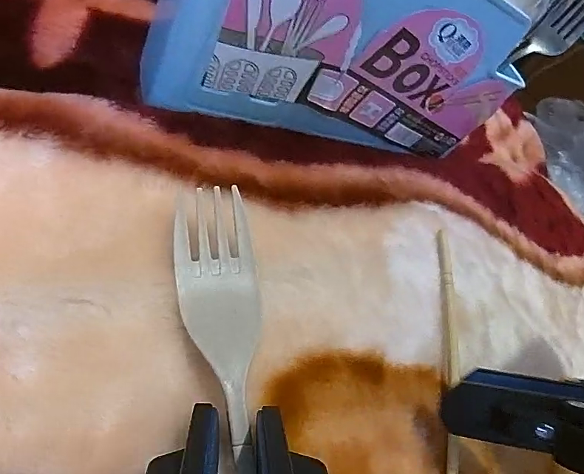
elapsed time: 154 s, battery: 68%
From where the camera stands, is the pale beige fork at (219, 305) or the blue utensil box at (326, 39) closer?
pale beige fork
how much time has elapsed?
154 s
What's the length of the vector from the blue utensil box at (326, 39) to the spot at (486, 313) in centimetres?
14
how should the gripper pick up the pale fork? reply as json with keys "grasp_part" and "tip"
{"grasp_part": "handle", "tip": "close gently around the handle and keep clear of the tines"}
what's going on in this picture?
a pale fork and a thin wooden stick lie on a fuzzy cream and dark red blanket, with a light blue labelled box behind them and dark gripper parts at the bottom edge.
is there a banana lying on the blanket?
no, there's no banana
